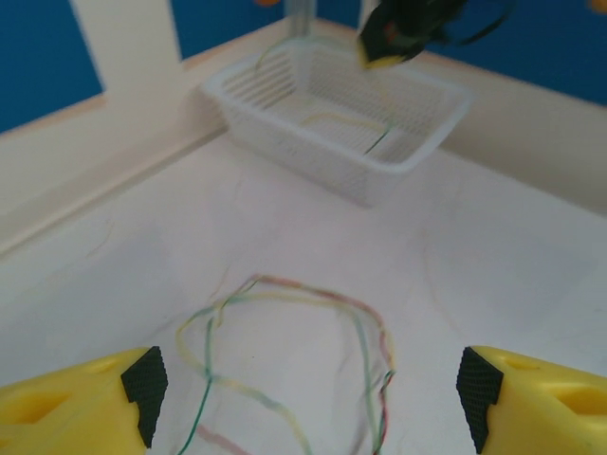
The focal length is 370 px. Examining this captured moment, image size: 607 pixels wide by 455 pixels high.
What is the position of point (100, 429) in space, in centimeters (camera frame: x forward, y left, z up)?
(6.8, 3.8, -3.8)

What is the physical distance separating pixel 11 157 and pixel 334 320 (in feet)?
1.37

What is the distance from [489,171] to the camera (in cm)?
60.0

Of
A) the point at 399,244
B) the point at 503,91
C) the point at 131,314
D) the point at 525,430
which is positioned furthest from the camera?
the point at 503,91

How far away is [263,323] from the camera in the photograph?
40.4 centimetres

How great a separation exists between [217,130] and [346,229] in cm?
33.0

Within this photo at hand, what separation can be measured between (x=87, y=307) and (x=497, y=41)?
64.5 centimetres

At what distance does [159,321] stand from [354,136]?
428 mm

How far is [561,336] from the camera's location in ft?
1.33

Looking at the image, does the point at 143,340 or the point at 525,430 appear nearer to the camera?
the point at 525,430

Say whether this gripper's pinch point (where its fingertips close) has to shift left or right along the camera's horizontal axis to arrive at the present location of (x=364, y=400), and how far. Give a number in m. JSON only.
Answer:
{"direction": "right", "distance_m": 0.056}

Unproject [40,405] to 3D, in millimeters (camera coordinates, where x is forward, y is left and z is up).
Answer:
(72, 52, -35)

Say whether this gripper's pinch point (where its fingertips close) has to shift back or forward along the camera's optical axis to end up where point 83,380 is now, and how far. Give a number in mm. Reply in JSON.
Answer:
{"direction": "back", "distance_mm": 20}

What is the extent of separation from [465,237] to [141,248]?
1.387 feet

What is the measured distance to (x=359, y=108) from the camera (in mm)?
682

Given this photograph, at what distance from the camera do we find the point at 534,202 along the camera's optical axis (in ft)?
1.81

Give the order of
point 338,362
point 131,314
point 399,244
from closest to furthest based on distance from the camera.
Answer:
1. point 338,362
2. point 131,314
3. point 399,244

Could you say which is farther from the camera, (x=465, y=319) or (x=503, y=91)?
(x=503, y=91)

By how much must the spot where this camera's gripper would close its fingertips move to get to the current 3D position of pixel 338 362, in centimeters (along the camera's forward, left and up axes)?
(28.4, -3.3, -10.3)

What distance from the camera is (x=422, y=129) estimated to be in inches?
24.68

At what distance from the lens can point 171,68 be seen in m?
0.54

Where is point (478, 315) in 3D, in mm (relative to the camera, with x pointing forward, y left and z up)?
(420, -198, -100)

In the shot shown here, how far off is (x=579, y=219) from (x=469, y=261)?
0.20 metres

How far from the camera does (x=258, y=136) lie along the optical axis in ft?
1.84

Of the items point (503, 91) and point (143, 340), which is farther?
point (503, 91)

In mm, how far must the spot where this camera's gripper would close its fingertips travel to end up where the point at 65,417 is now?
52

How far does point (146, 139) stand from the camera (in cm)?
56.7
